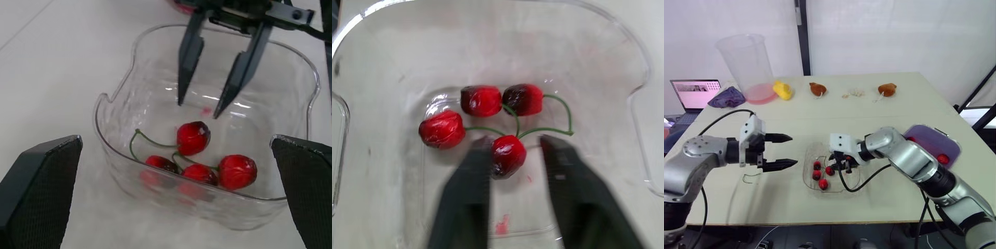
Q1. Say the depth of the cherries seen at (x=194, y=137).
(A) 45.9 inches
(B) 15.6 inches
(C) 26.8 inches
(D) 9.1 inches
A1. (D) 9.1 inches

Q2. Say the depth of the spot at pixel (x=120, y=110).
(A) 10.2 inches
(B) 6.2 inches
(C) 16.8 inches
A2. (A) 10.2 inches

Q3. Say the depth of the spot at pixel (x=134, y=191).
(A) 17.9 inches
(B) 8.9 inches
(C) 4.4 inches
(D) 36.2 inches
A3. (B) 8.9 inches

Q4. Say the depth of the spot at pixel (x=327, y=204).
(A) 2.8 inches
(B) 4.9 inches
A4. (A) 2.8 inches

Q5. Say the depth of the spot at pixel (x=105, y=188).
(A) 14.2 inches
(B) 9.0 inches
(C) 35.3 inches
(D) 22.4 inches
A5. (B) 9.0 inches

Q6. Say the depth of the spot at pixel (x=59, y=243).
(A) 4.3 inches
(B) 6.4 inches
(C) 3.0 inches
A6. (C) 3.0 inches

Q7. What's the distance between the spot at pixel (x=59, y=243) and the cherries seen at (x=194, y=137)?
(A) 6.6 inches
(B) 1.5 inches
(C) 2.4 inches
(D) 4.0 inches
A7. (A) 6.6 inches

Q8. What depth does the camera see the spot at pixel (x=323, y=237) at?
(A) 4.3 inches
(B) 2.9 inches
A8. (B) 2.9 inches

